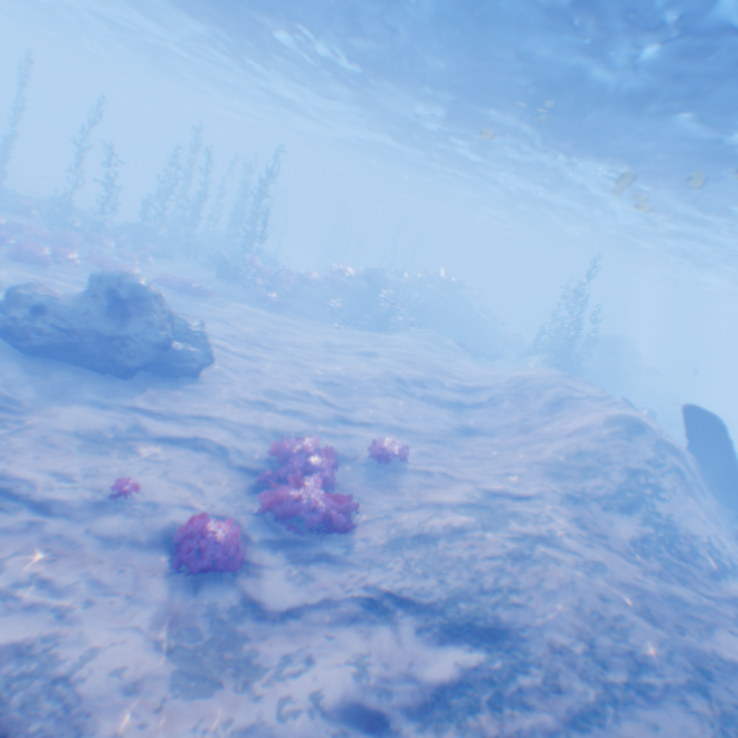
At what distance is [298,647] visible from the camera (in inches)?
271

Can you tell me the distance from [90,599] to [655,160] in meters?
24.0

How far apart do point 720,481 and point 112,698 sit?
61.2ft

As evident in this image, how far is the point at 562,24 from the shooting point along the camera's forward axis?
12.6 metres

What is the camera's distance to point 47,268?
19934mm

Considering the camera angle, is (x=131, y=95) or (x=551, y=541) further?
(x=131, y=95)

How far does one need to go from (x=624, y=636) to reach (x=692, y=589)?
2510 millimetres

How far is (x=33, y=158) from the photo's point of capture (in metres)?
61.2

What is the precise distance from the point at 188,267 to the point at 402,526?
974 inches

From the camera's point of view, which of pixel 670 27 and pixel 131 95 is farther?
pixel 131 95

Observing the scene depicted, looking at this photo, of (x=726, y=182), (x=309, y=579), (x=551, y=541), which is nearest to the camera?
(x=309, y=579)

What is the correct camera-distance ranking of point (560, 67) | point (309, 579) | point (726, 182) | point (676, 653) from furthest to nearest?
point (726, 182)
point (560, 67)
point (309, 579)
point (676, 653)

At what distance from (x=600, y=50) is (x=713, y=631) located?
14477 millimetres

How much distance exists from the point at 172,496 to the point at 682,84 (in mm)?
16977

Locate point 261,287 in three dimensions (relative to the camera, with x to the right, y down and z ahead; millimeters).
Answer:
(-5902, -4655, 27942)

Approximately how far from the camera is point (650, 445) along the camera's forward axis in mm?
12028

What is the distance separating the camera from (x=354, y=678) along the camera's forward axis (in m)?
6.45

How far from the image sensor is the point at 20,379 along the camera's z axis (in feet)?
37.6

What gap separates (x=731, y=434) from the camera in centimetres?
4352

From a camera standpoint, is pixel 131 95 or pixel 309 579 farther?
pixel 131 95

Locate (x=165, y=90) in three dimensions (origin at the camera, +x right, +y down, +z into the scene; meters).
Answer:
(-23.44, -32.43, 57.07)

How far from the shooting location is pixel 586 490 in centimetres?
1098

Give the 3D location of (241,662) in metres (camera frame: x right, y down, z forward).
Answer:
(-1.53, 3.56, 6.56)
